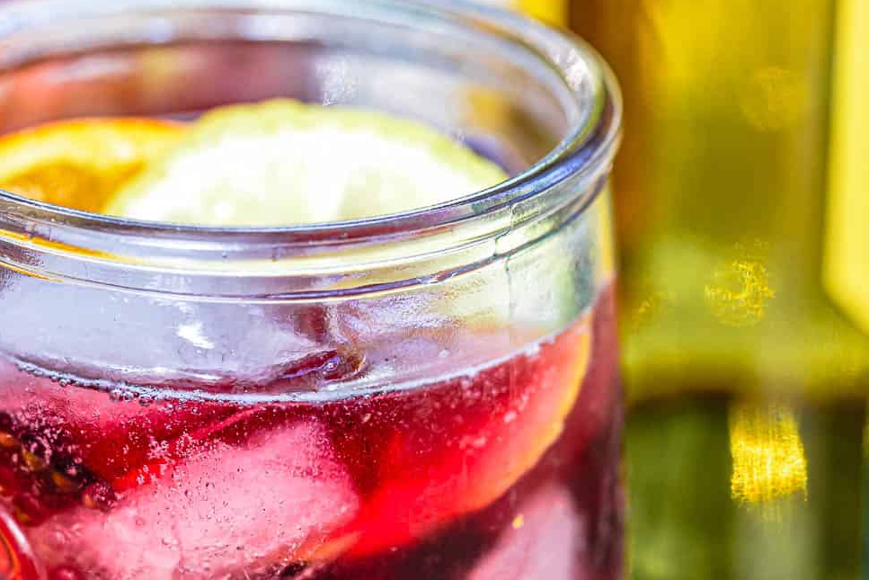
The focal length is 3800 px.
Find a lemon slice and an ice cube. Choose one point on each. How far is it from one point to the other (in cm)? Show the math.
Lemon slice: at (300, 169), depth ≈ 40.7 cm
Ice cube: at (217, 519), depth ≈ 38.4 cm
Gap across the image ≈ 3.9 cm
Depth gap = 40.7 − 38.4 = 2.3 cm
Straight-line distance = √(gap across the image² + depth gap²) = √(3.9² + 2.3²) = 4.5 cm
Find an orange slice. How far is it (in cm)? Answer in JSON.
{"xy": [74, 159], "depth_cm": 41.9}
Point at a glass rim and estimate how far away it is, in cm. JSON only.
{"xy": [249, 245], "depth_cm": 37.4}
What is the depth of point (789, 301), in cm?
49.8
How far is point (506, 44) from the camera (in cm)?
43.1
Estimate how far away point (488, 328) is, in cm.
39.0
